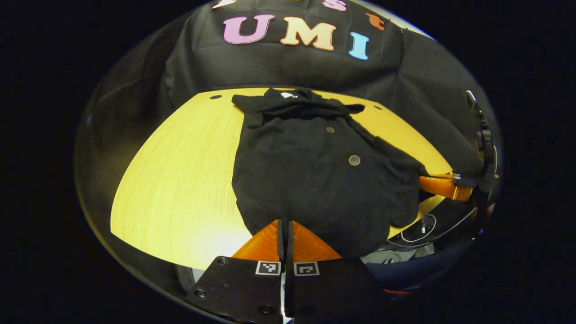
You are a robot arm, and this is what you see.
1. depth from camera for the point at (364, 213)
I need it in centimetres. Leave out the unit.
16.9
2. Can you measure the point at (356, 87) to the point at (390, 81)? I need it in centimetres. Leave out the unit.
30.9
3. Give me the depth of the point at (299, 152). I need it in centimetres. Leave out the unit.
24.7
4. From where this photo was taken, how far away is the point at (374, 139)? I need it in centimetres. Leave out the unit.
29.4
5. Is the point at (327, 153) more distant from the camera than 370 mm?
no
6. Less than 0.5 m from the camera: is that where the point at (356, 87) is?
no
